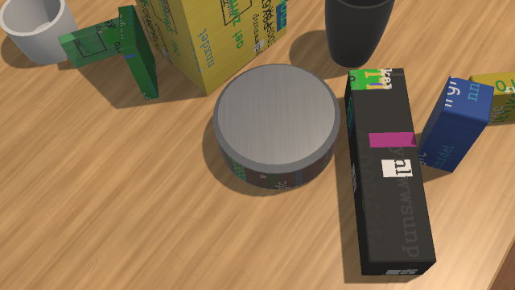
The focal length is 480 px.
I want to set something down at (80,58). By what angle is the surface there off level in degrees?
90
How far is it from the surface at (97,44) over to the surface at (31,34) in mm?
47
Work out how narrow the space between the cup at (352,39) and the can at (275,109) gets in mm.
32
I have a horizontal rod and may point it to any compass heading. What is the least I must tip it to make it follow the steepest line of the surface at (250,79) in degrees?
0
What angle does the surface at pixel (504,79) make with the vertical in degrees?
90
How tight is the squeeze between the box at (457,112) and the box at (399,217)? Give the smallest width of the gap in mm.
7
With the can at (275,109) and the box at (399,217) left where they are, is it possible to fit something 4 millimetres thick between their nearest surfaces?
Yes.
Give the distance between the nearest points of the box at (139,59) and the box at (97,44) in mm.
16
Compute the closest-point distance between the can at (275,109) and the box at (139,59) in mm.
55
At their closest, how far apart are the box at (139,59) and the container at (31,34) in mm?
57
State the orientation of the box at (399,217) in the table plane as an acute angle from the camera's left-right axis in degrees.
90
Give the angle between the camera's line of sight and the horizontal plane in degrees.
62
